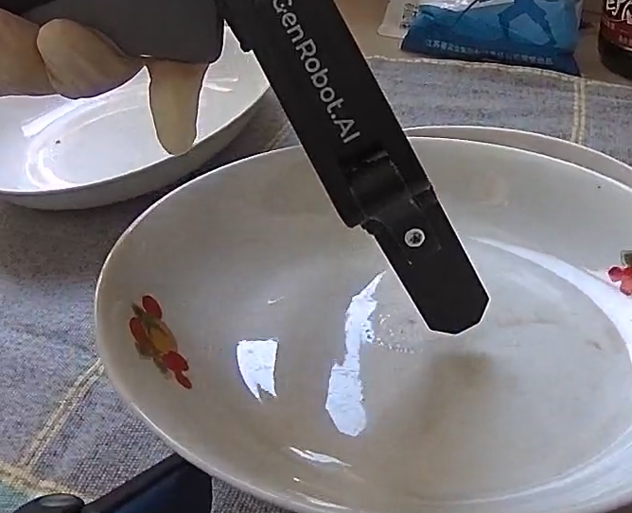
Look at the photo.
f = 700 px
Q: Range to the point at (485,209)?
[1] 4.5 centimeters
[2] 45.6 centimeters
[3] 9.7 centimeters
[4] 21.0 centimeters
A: 4
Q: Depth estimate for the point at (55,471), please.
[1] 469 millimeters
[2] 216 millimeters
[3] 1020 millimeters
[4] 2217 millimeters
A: 2
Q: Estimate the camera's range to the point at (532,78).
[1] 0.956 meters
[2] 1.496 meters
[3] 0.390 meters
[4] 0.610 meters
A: 3
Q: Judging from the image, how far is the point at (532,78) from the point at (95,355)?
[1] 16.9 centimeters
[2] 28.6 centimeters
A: 2
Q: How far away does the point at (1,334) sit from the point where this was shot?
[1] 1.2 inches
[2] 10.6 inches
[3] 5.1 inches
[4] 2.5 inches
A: 2
